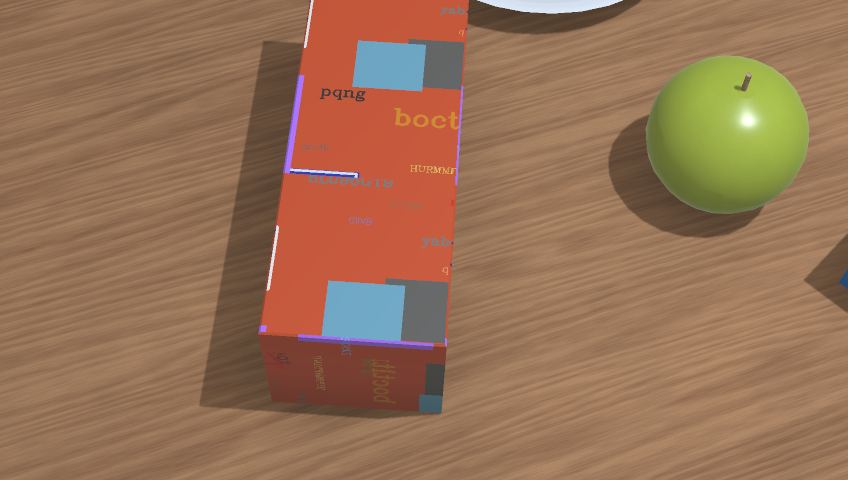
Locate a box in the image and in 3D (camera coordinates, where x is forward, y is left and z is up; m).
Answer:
[368, 208], at (0.515, 0.023, 0.013)

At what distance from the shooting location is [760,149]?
0.543 meters

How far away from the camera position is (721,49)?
0.649m

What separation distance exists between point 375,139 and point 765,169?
17.3cm

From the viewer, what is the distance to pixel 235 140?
0.613 m

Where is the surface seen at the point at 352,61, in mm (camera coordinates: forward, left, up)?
(556, 32, 80)

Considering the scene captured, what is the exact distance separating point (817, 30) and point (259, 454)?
369 millimetres

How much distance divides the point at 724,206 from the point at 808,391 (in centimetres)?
9.0

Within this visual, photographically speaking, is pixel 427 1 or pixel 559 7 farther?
pixel 559 7

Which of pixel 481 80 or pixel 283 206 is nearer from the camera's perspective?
pixel 283 206

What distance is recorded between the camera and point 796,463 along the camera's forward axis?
0.529 metres

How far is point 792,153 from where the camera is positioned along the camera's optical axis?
1.808 ft

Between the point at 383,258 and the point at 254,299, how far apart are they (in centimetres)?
9.0

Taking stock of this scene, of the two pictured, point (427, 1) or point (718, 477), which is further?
point (427, 1)

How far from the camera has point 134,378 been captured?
544 mm

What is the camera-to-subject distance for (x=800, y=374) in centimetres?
55.1

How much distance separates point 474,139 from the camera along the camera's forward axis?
616 mm

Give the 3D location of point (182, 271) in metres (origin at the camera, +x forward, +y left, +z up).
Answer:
(0.573, 0.112, -0.015)
